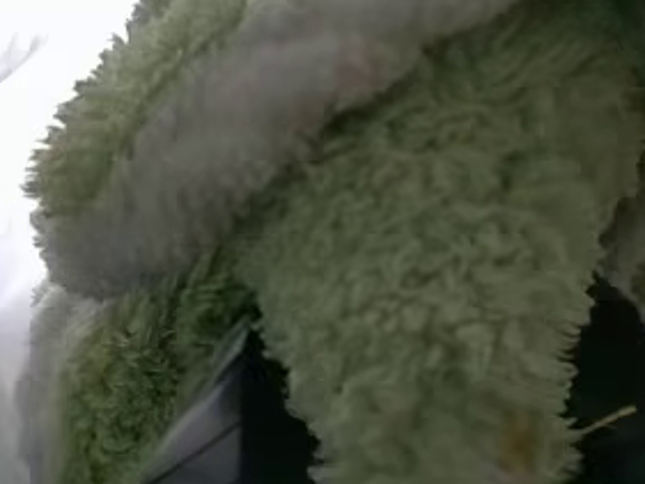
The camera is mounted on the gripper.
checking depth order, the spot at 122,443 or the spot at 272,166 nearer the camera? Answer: The spot at 272,166.
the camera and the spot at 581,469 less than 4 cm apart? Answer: Nope.
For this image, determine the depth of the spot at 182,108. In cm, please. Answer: 6.9 cm.
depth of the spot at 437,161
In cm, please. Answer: 6.2 cm.
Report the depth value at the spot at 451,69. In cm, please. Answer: 6.5 cm.
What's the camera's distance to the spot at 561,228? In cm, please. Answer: 6.3 cm.
